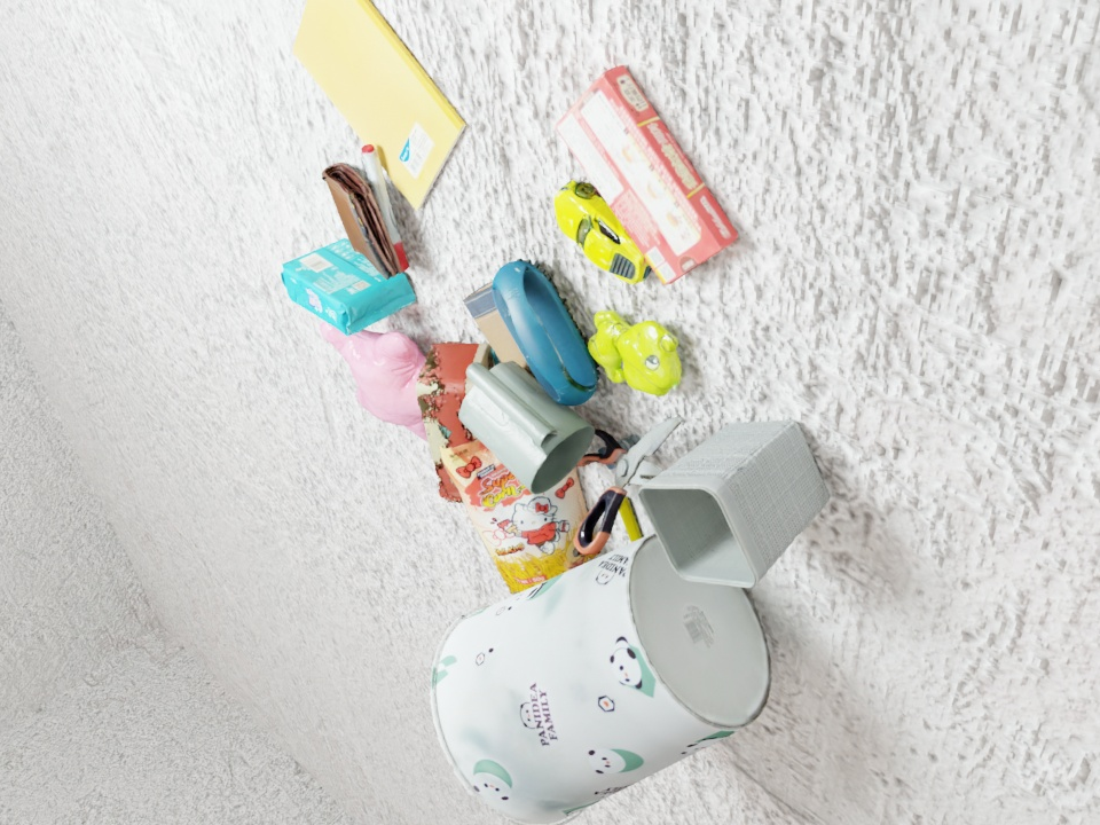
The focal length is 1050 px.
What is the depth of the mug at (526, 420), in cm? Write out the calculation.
Edge pixels: (466, 369), (578, 463)
Real size across the line of sight ≈ 13.4 cm
Size in the image = √((578 - 466)² + (463 - 369)²) = 146 px
Depth = focal length · real size / size in the image = 1050 · 13.4 / 146 = 96.4 cm
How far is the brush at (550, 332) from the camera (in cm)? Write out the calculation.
Edge pixels: (505, 264), (584, 402)
Real size across the line of sight ≈ 14.2 cm
Size in the image = √((584 - 505)² + (402 - 264)²) = 159 px
Depth = focal length · real size / size in the image = 1050 · 14.2 / 159 = 93.8 cm
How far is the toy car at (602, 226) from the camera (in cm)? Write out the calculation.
Edge pixels: (563, 185), (637, 283)
Real size across the line of sight ≈ 9.9 cm
Size in the image = √((637 - 563)² + (283 - 185)²) = 123 px
Depth = focal length · real size / size in the image = 1050 · 9.9 / 123 = 84.5 cm
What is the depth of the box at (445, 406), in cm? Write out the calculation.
Edge pixels: (477, 343), (443, 498)
Real size across the line of sight ≈ 16.8 cm
Size in the image = √((477 - 443)² + (498 - 343)²) = 159 px
Depth = focal length · real size / size in the image = 1050 · 16.8 / 159 = 110.9 cm
